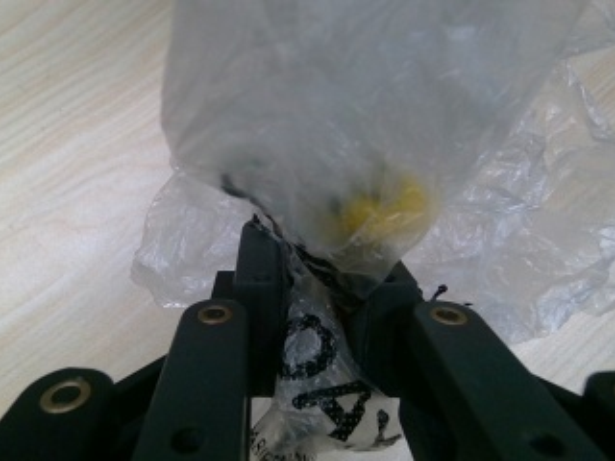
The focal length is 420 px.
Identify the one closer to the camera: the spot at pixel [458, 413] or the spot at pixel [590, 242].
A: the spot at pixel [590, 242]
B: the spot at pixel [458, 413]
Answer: B
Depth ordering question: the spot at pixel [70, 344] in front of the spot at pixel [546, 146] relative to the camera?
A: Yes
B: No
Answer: A
